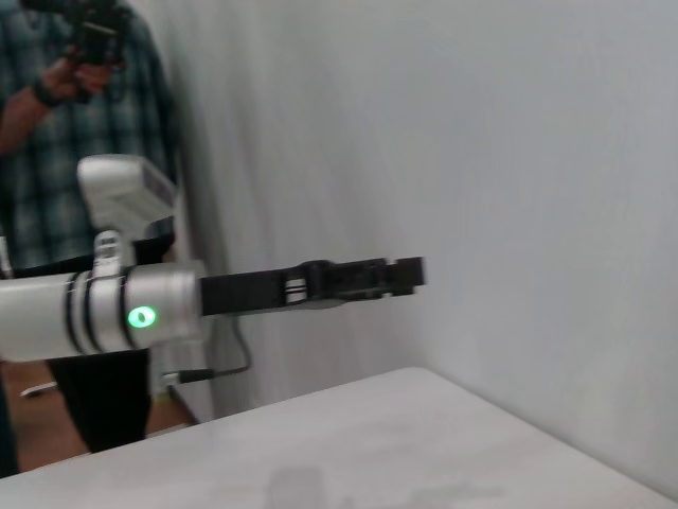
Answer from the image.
Is a plaid shirt in the frame? Reply YES or NO.
=> YES
What's the depth to the spot at (10, 64) in m? Just the number.
=> 1.18
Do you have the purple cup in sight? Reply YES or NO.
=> NO
